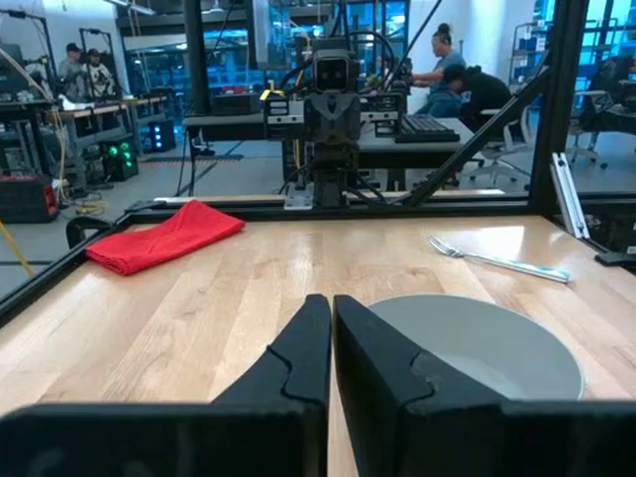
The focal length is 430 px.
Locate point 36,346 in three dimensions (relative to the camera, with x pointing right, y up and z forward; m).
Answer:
(-0.289, -0.111, 0.419)

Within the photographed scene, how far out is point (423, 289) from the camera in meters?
0.516

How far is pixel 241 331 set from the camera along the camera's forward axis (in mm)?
439

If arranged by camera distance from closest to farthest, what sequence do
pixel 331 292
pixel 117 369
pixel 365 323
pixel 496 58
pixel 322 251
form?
pixel 365 323, pixel 117 369, pixel 331 292, pixel 322 251, pixel 496 58

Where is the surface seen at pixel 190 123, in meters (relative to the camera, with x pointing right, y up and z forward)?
(-0.366, 0.328, 1.208)

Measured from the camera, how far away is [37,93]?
13.270ft

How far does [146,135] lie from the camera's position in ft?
16.546

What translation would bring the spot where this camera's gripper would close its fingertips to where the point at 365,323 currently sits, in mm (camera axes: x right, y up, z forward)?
(6, 3, -22)

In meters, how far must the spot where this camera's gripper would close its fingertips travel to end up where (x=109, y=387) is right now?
0.330

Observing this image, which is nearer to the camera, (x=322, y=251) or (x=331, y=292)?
(x=331, y=292)

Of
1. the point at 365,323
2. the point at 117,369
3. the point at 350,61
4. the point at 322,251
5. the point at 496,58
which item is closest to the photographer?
the point at 365,323

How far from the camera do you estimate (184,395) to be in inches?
13.76

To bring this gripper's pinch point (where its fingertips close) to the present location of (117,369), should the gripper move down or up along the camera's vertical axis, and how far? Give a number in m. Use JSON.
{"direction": "down", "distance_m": 0.100}

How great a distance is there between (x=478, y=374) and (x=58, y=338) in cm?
41.1

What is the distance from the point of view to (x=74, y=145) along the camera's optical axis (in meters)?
4.363

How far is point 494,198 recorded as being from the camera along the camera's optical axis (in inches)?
32.39

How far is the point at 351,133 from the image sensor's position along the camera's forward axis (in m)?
0.566

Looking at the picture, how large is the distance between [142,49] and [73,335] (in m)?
5.011

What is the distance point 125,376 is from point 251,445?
39.2cm

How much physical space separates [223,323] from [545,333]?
30.0 centimetres

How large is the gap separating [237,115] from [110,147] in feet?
13.717

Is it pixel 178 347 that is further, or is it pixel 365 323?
pixel 178 347

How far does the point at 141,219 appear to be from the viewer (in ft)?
2.535

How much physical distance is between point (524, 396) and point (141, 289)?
1.424ft

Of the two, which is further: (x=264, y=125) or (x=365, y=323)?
(x=264, y=125)

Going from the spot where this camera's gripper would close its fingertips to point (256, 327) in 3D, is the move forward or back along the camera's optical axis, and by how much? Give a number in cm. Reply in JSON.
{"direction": "forward", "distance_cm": 33.4}

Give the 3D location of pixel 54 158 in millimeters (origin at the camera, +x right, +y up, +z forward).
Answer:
(-2820, 860, 4417)
